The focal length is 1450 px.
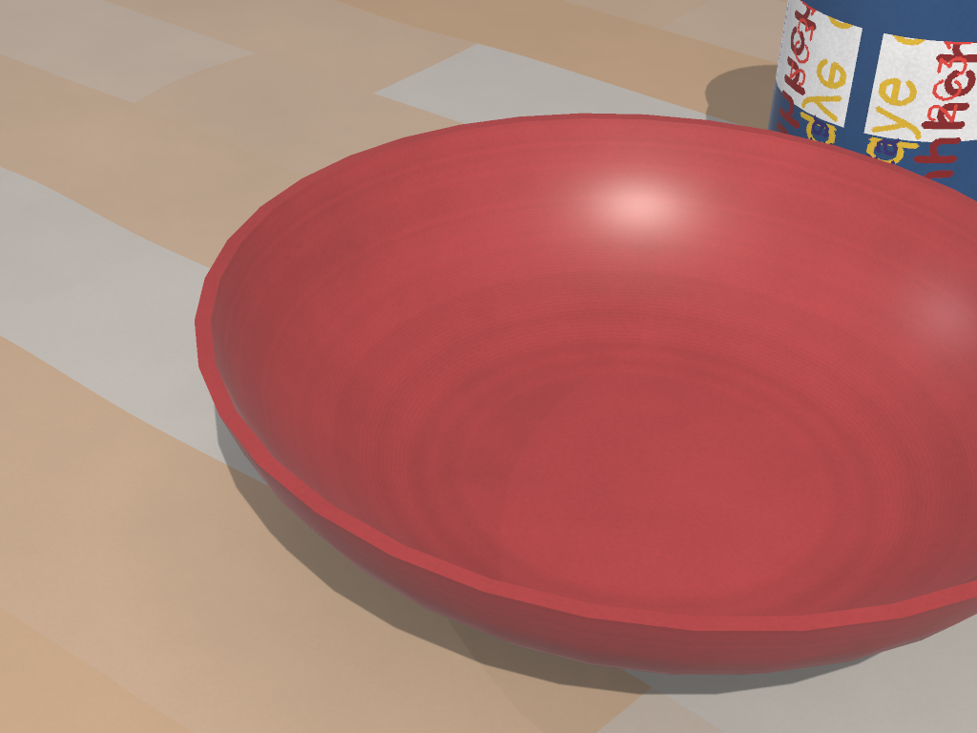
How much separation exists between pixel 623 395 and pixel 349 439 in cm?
6.6

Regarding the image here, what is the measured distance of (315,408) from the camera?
29.2cm

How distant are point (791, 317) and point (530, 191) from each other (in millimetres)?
69

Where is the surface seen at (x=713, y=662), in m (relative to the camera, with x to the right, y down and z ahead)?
(0.033, 0.044, 0.216)

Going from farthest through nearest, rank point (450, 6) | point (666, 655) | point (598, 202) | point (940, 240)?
point (450, 6) → point (598, 202) → point (940, 240) → point (666, 655)

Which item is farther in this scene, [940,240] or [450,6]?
[450,6]

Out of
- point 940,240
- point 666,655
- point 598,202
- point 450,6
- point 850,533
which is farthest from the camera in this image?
point 450,6

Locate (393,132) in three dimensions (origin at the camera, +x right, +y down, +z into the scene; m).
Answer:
(-0.029, -0.072, 0.443)

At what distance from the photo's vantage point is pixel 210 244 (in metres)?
0.381

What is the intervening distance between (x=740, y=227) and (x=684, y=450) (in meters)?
0.067

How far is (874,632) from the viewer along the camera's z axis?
0.694 feet

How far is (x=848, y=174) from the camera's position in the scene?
1.106ft

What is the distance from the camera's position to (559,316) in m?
0.342

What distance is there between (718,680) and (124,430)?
0.138 metres

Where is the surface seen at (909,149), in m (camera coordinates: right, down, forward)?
(0.101, -0.052, 0.346)

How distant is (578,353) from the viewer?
336mm

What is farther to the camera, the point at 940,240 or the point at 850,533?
the point at 940,240

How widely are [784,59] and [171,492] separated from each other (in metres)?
0.186

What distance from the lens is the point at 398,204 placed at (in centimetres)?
33.3

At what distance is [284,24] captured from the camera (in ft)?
1.687

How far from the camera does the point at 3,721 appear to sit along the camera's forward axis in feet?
0.801

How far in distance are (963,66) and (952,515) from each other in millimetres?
114

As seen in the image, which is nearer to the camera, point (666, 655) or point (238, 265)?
point (666, 655)
